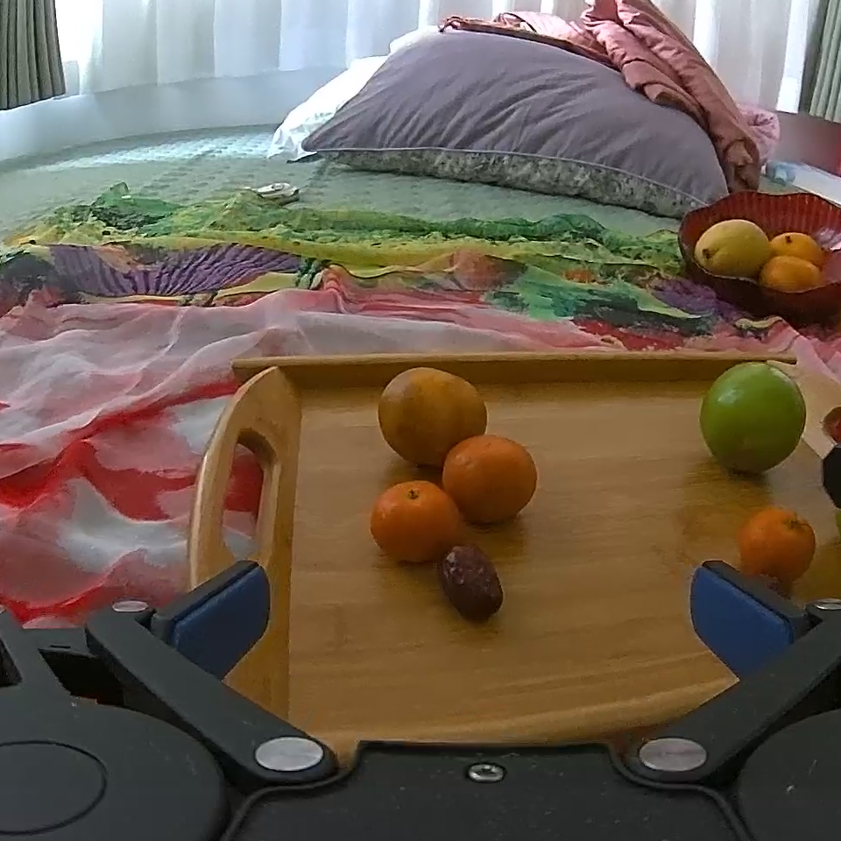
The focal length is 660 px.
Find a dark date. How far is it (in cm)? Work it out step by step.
Location: (471, 583)
Opposite edges: (452, 549), (490, 618)
Apparent size = sqrt((490 - 452)**2 + (618 - 549)**2) = 79 px
True size ~ 3.0 cm
Distance from the camera = focal length * true size / apparent size = 660 * 3.0 / 79 = 25.1 cm
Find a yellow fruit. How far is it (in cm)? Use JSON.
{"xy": [734, 247], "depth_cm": 57.6}
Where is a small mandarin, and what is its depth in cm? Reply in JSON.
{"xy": [778, 545], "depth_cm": 25.1}
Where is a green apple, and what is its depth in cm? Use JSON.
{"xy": [753, 418], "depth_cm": 30.7}
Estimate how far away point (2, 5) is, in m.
0.985
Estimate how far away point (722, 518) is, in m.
0.298
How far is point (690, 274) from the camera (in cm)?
60.6
